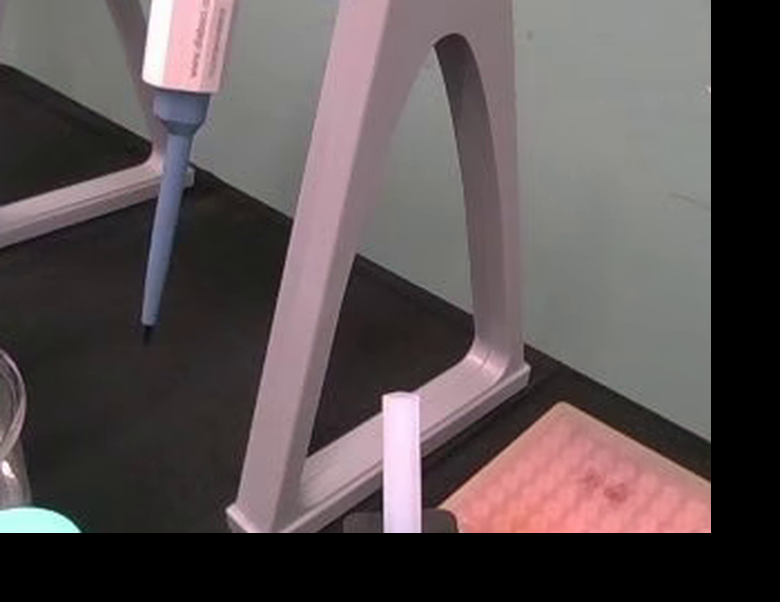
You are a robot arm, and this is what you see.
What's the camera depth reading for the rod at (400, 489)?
Looks like 157 mm.
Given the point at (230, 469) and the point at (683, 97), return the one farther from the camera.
The point at (683, 97), it's more distant.
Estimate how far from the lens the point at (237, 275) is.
Estimated at 506 mm.
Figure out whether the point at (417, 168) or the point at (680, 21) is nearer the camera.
The point at (680, 21) is closer.
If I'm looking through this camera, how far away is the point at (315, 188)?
The camera is 291 mm from the point at (315, 188).
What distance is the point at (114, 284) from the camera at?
It's about 494 mm away.
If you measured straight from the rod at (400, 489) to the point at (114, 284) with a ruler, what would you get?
Roughly 367 mm in a straight line.
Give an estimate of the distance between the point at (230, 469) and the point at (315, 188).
The distance is about 150 mm.
